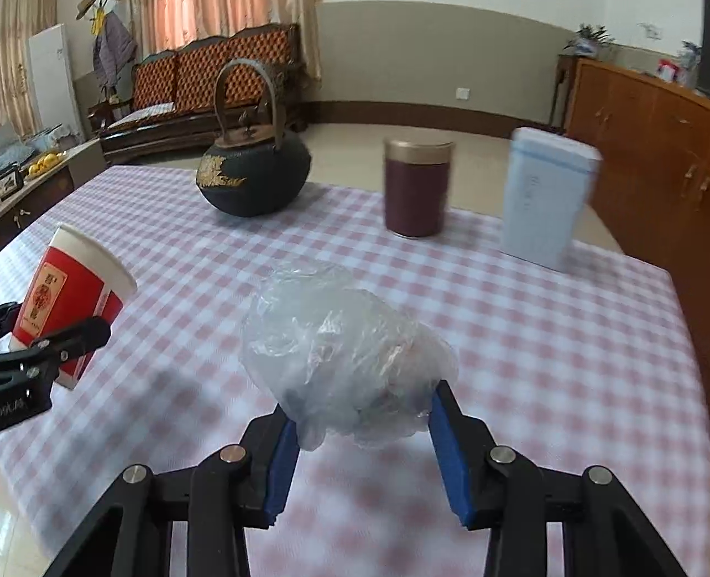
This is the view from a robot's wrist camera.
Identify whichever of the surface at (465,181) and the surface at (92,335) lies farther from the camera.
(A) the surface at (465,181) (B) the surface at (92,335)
A
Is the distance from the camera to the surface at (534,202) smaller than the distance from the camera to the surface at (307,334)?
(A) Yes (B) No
B
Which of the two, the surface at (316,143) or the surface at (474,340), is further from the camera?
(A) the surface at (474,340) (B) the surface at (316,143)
B
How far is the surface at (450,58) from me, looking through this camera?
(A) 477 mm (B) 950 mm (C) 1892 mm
C
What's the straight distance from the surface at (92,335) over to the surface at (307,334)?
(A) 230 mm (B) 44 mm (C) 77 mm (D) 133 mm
D
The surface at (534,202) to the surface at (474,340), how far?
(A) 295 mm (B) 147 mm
B
